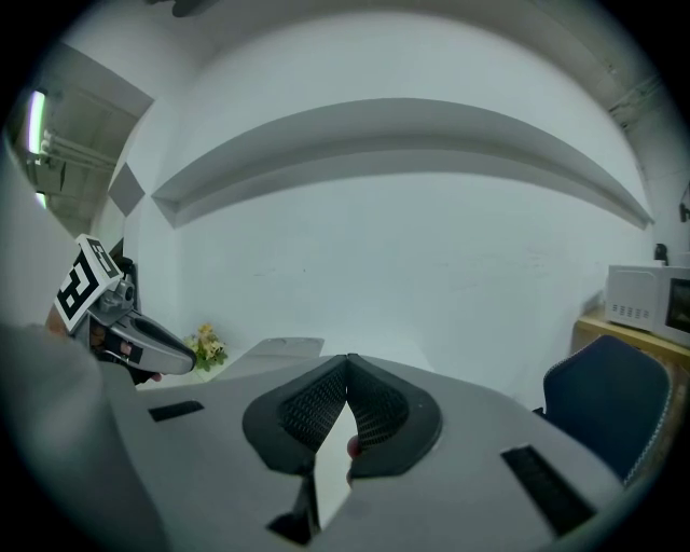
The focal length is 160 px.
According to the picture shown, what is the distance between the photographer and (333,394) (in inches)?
3.28

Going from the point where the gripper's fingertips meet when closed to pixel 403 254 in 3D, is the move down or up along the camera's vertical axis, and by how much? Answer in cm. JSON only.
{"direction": "up", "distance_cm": 11.4}

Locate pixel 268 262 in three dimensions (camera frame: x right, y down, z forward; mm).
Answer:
(-261, -45, 518)

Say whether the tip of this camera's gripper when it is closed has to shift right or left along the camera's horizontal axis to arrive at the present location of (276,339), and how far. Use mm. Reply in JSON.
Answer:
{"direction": "left", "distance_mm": 201}

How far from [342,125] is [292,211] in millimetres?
316

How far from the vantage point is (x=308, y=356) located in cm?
34.5

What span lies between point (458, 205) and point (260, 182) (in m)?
0.685

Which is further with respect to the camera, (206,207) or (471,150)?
(206,207)

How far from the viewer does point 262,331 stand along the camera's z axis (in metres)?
0.531

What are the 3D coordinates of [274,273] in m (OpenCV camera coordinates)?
(-0.240, -0.009, 0.517)

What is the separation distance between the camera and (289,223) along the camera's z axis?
0.502 m

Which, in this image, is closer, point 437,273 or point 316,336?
point 437,273

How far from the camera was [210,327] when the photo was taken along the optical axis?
49.2cm

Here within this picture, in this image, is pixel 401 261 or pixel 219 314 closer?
pixel 401 261

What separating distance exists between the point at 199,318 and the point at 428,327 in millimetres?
925

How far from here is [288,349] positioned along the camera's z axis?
0.375 metres

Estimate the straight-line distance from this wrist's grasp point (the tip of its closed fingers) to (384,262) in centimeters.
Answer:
39.0

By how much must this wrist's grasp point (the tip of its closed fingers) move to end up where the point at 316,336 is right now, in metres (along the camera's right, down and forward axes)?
(-0.090, 0.144, 0.397)

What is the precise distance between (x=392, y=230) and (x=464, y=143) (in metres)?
0.441

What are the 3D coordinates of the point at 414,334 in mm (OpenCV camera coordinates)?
(208, 180, 460)

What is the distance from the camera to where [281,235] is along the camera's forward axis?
0.508 meters

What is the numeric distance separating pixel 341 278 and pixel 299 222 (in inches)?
8.88

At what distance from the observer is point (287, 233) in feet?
1.656

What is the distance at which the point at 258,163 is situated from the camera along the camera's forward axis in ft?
1.671

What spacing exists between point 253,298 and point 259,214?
30.0 cm
